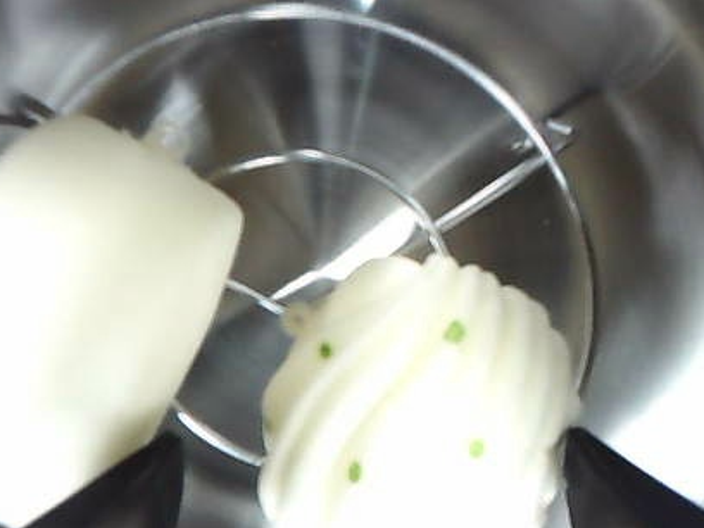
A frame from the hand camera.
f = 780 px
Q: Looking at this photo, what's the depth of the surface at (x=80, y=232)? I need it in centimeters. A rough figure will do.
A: That's 11cm.
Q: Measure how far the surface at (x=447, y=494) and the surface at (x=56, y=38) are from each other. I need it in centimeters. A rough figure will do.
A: Roughly 11cm.
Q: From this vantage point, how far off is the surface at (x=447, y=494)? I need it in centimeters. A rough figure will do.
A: Approximately 11cm.
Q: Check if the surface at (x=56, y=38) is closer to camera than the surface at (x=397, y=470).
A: No.
